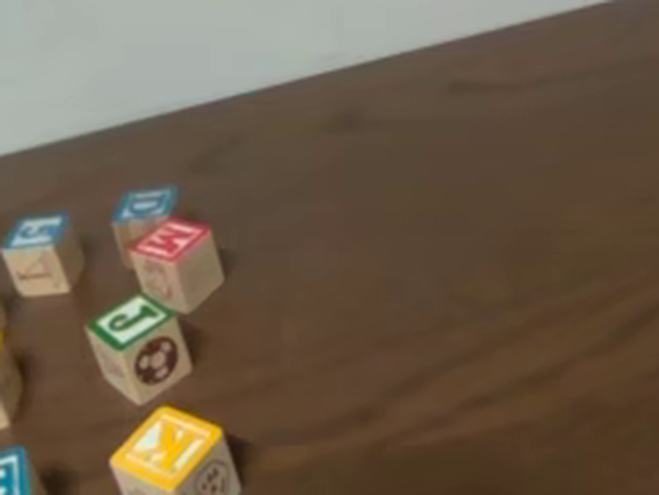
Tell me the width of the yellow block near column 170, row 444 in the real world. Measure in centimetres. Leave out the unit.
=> 2.8
